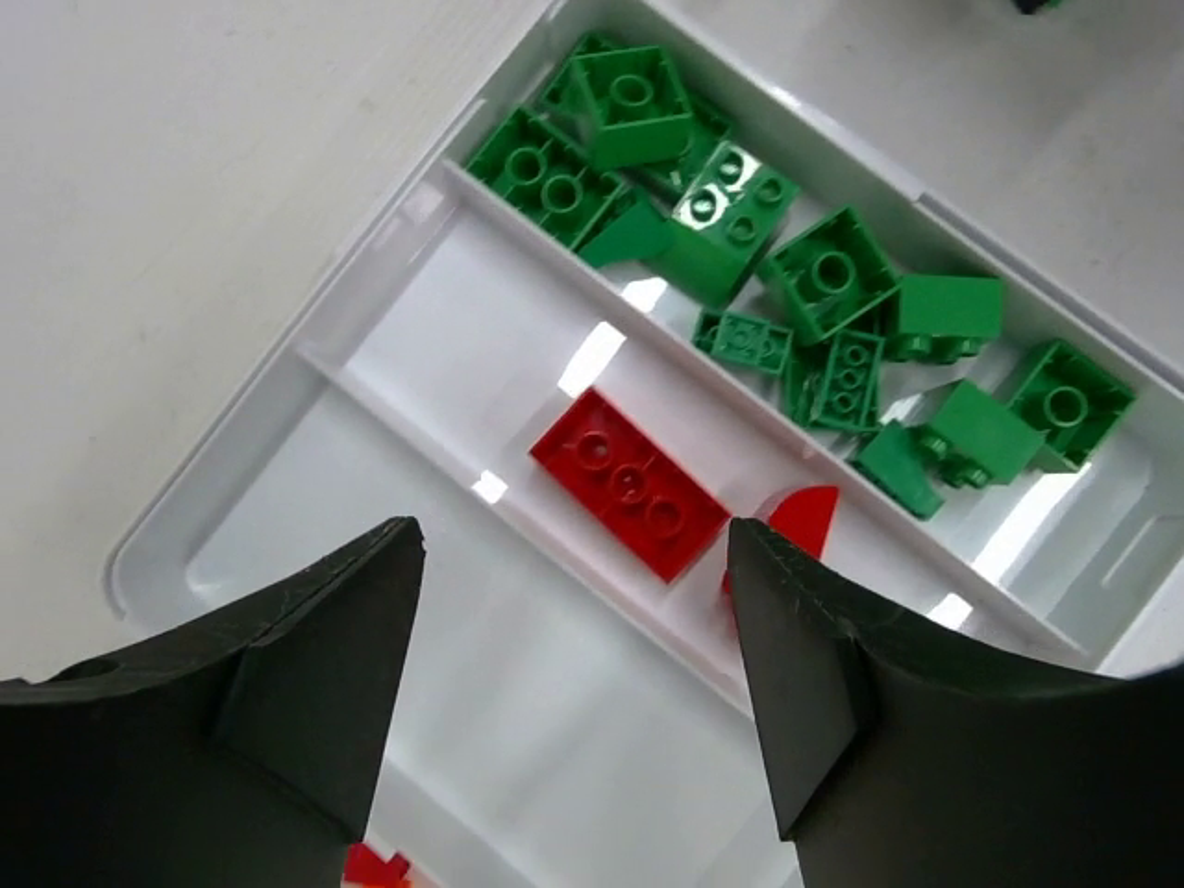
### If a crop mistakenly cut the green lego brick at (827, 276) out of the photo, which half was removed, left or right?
Right.

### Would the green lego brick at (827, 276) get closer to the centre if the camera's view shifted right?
Yes.

